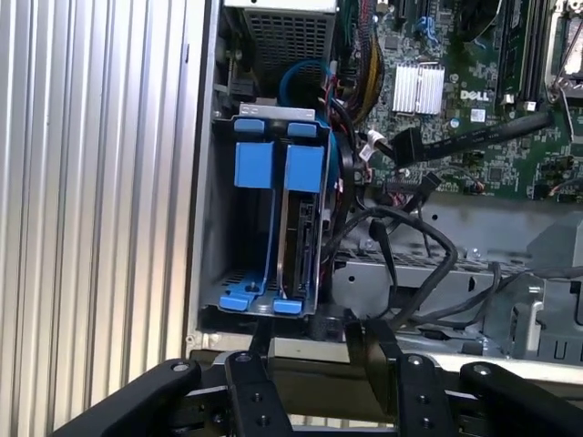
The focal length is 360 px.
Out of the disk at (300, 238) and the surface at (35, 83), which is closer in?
the disk at (300, 238)
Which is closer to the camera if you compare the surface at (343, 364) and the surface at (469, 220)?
the surface at (343, 364)
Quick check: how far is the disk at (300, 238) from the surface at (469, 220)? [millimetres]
approx. 218 millimetres
